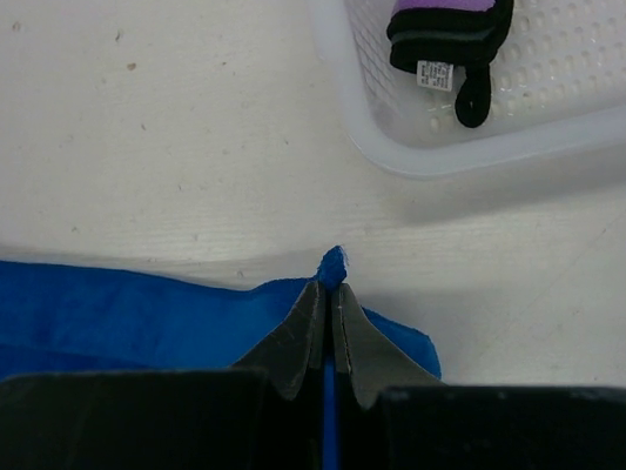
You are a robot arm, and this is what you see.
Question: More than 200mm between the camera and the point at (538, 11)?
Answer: yes

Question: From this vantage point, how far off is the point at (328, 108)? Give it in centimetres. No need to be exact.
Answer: 31cm

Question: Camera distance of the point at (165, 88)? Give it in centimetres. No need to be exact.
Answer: 33cm

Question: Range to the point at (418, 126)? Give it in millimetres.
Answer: 289mm

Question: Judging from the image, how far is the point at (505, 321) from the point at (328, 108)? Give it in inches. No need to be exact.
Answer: 7in

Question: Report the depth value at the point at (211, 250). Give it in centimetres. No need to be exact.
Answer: 32cm

